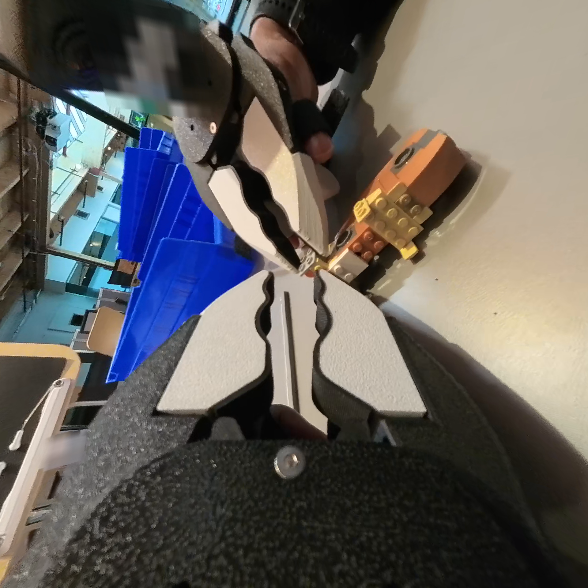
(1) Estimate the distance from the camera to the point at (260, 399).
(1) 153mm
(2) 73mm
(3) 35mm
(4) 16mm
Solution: 2
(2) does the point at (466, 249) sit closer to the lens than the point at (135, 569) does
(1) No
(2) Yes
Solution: 1
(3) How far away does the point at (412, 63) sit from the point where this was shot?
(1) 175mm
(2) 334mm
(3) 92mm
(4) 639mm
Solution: 1
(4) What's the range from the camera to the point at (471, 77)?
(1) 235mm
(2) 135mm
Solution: 2
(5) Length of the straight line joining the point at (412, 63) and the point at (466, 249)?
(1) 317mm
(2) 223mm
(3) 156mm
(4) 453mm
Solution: 3
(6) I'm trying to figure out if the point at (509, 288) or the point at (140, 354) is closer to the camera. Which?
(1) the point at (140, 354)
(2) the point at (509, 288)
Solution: 2
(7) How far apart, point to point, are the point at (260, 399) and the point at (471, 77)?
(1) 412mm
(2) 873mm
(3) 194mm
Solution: 3
